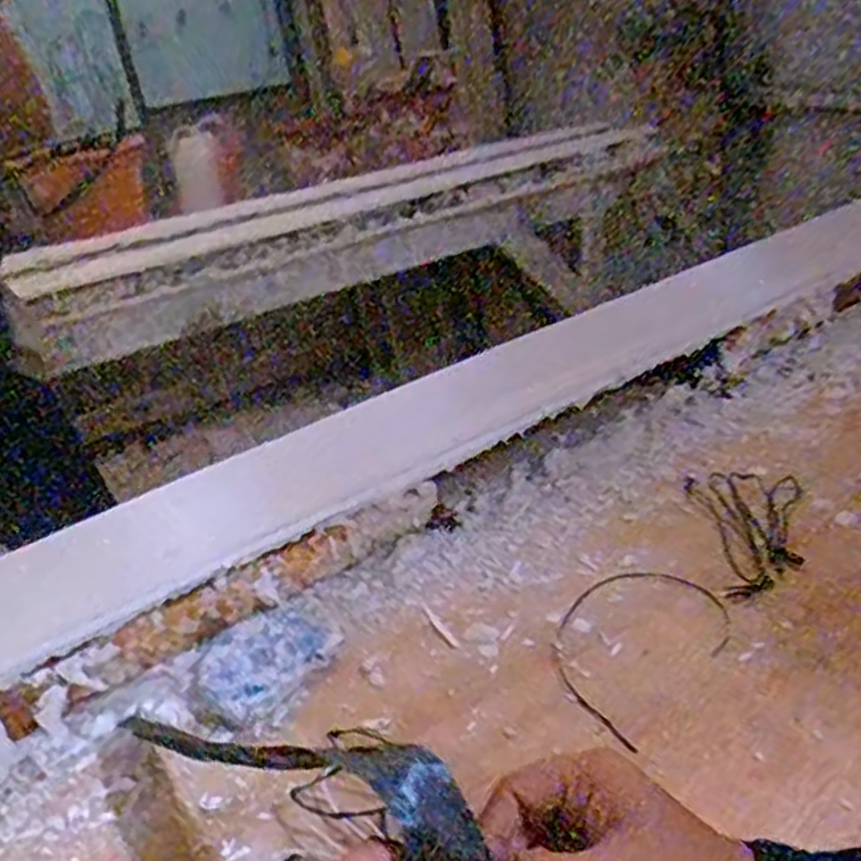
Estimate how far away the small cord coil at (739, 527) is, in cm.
62.4
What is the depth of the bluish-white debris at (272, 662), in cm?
54.2
